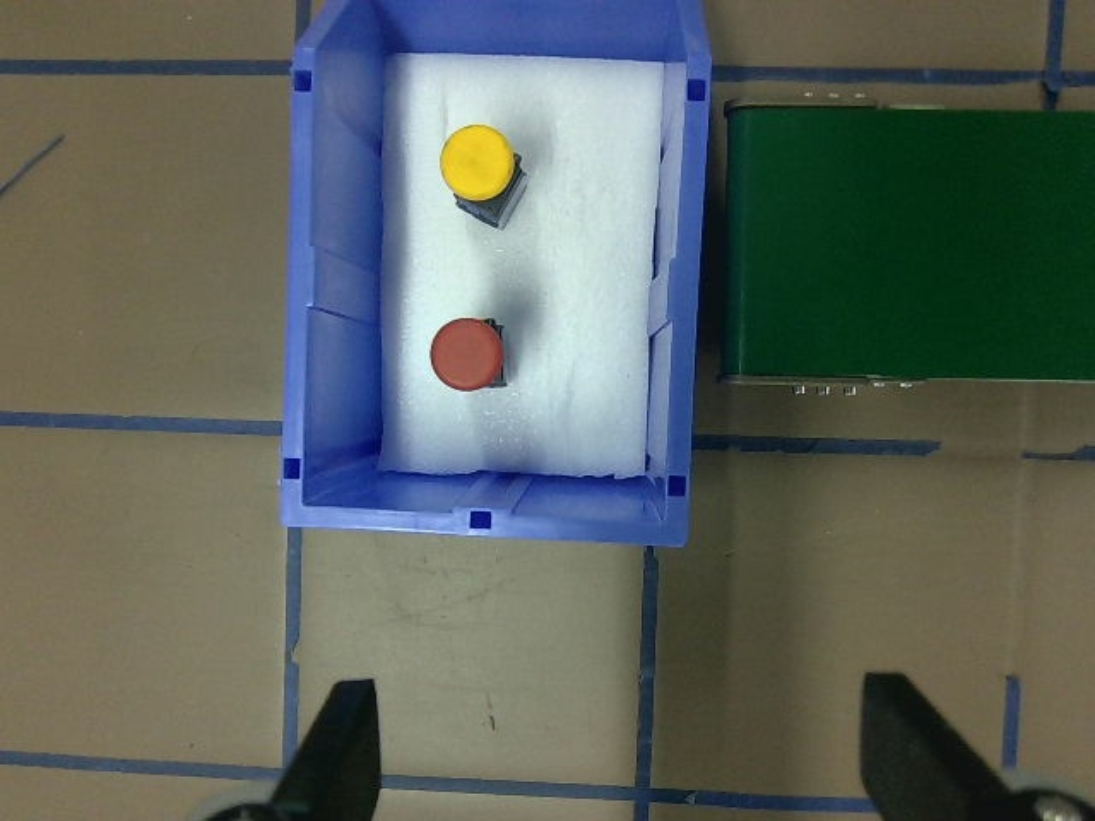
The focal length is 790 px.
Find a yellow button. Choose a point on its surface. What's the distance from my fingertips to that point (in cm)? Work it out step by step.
Where the fingertips would meet: at (613, 697), depth ≈ 16.0 cm
Yellow button: at (476, 154), depth ≈ 41.4 cm
Ahead = object depth - fingertip depth = 41.4 - 16.0 = 25.4 cm
Right of the fingertips ≈ -5.2 cm
Down from the fingertips ≈ -19.3 cm
Distance = √(ahead² + right² + down²) = √(25.4² + (-5.2)² + (-19.3)²) = 32.3 cm
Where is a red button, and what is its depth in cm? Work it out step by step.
Pixel: (466, 351)
Edge pixels: (467, 318), (467, 390)
Span in pixels = 390 - 318 = 72 px
True span ≈ 3.8 cm
Distance from the camera = focal length × true span / span in pixels = 790 × 3.8 / 72 = 41.7 cm
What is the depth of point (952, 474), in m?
0.517
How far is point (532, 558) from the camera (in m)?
0.531
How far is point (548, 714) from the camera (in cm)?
53.5
